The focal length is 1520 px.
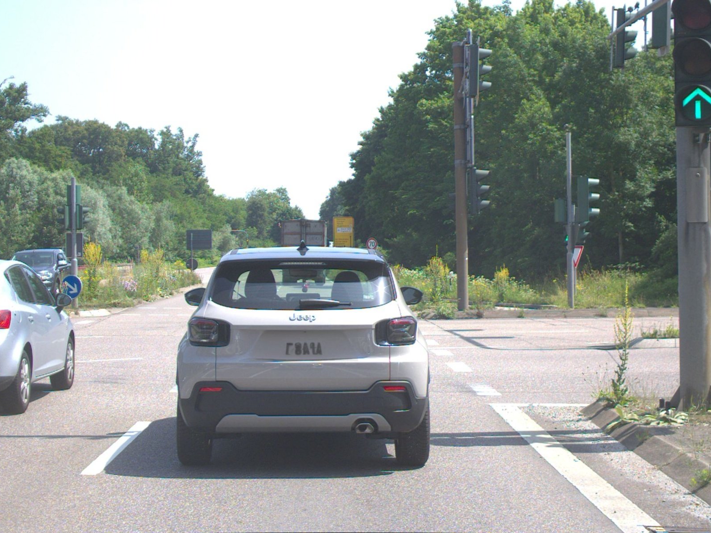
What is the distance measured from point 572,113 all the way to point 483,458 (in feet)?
166

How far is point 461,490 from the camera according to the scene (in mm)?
9863

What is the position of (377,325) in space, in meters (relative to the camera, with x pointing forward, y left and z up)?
(9.87, -0.14, -0.38)

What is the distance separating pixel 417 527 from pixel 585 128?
5673 cm

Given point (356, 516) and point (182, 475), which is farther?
point (182, 475)

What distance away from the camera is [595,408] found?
14.6 m

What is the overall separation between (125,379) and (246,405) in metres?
8.19

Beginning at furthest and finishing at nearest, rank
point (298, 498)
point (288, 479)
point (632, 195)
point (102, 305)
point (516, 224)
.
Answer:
point (516, 224), point (632, 195), point (102, 305), point (288, 479), point (298, 498)

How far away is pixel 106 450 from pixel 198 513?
289cm

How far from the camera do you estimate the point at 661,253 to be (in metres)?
61.6

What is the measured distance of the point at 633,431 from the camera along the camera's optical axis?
12297 millimetres

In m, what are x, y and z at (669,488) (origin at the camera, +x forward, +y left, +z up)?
(10.00, -2.06, -1.44)

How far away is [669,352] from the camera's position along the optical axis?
21.8m

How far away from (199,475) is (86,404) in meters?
5.09

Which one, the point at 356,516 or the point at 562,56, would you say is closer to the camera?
the point at 356,516

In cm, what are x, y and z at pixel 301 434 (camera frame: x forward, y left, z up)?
(983, 35, -108)

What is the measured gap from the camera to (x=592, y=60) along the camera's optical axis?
5996 cm

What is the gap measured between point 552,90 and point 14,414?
5350 cm

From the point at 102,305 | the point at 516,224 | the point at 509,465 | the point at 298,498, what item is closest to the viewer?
the point at 298,498

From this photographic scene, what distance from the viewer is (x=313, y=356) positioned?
9.90m

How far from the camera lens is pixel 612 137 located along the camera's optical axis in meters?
59.6

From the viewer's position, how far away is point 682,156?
6309 cm

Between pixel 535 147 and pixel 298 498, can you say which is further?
pixel 535 147
